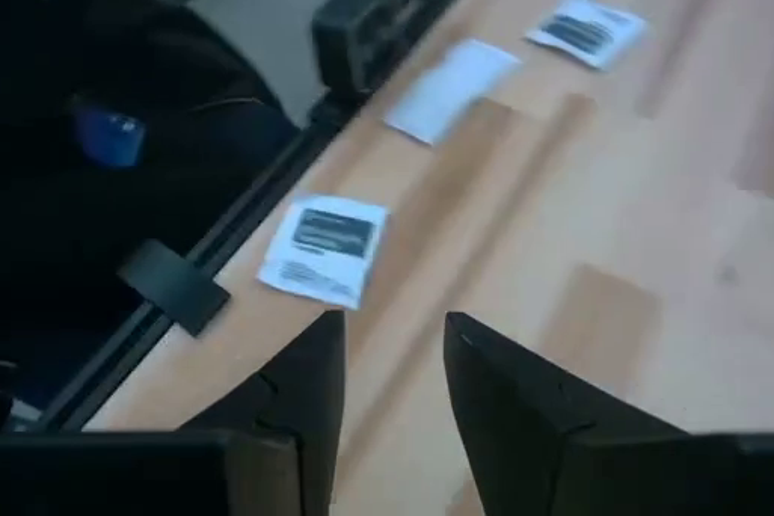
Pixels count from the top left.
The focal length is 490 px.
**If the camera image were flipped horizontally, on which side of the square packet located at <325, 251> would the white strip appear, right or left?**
left

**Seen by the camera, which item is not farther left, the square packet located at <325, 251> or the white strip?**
the white strip

